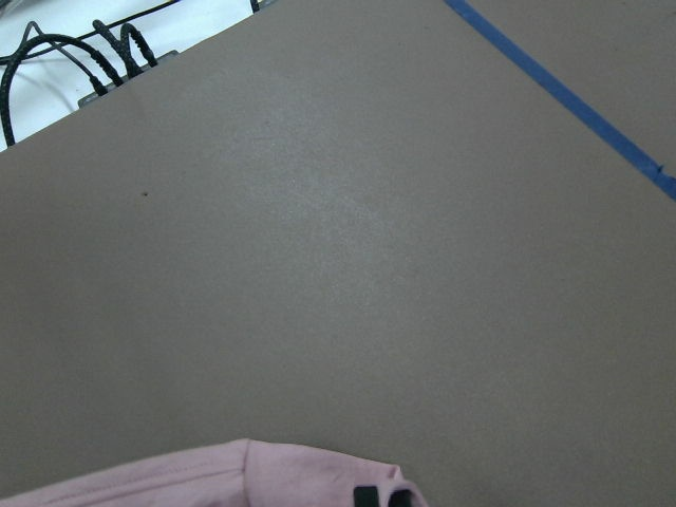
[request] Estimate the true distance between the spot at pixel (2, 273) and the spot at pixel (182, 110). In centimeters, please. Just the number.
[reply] 12.8
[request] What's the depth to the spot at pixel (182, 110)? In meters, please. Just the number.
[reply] 0.283
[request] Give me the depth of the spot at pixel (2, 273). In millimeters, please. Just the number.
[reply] 247
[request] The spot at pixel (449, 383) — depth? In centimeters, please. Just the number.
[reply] 20.9
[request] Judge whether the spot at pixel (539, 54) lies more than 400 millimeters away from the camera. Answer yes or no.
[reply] no
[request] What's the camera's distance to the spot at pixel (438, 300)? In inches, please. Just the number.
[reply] 8.8
